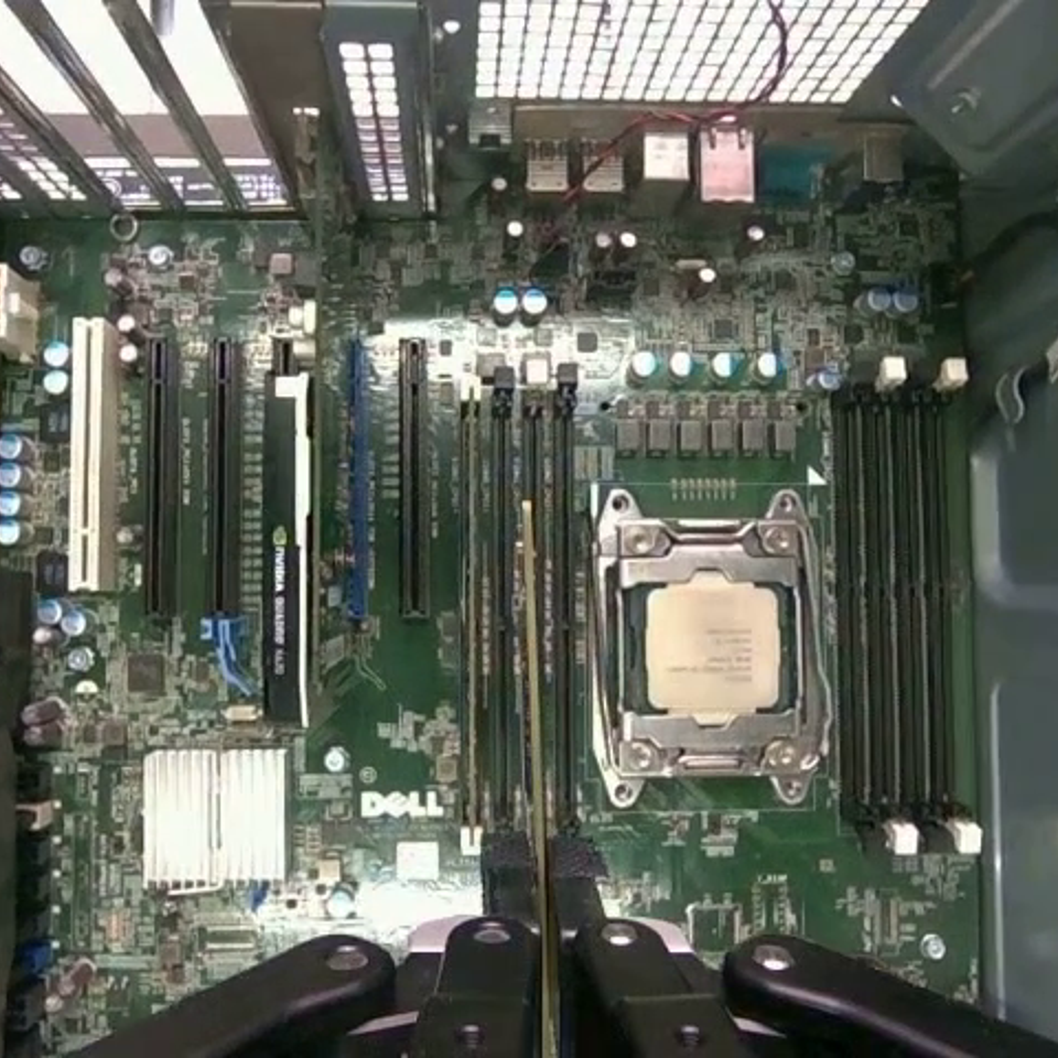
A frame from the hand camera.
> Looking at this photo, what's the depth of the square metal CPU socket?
28 cm
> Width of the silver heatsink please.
4 cm
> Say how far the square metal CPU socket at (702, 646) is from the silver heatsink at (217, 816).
16 cm
